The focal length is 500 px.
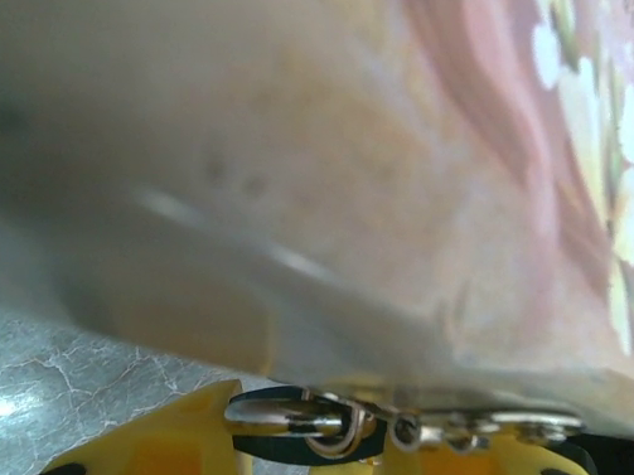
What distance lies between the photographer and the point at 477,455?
0.069 meters

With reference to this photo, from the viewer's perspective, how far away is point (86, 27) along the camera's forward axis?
0.031m

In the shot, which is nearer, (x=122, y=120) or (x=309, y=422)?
(x=122, y=120)

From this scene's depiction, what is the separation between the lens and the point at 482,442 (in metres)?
0.069

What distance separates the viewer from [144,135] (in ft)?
0.104

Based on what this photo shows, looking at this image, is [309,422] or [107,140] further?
[309,422]

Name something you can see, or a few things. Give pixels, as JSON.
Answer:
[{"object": "padlock", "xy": [286, 442]}, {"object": "pink tin", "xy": [412, 174]}]

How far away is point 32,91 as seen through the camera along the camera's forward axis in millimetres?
30

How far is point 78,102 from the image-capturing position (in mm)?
30

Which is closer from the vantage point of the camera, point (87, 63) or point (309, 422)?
point (87, 63)

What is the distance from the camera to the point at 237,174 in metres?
0.034

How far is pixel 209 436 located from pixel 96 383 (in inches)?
4.02

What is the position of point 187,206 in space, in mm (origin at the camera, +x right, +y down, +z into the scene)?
(-9, -2, 34)

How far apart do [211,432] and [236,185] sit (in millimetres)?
51

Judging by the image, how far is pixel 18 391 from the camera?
0.451 feet

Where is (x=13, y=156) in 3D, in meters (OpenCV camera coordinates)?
(-0.019, -0.005, 0.031)

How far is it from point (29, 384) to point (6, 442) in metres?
0.017
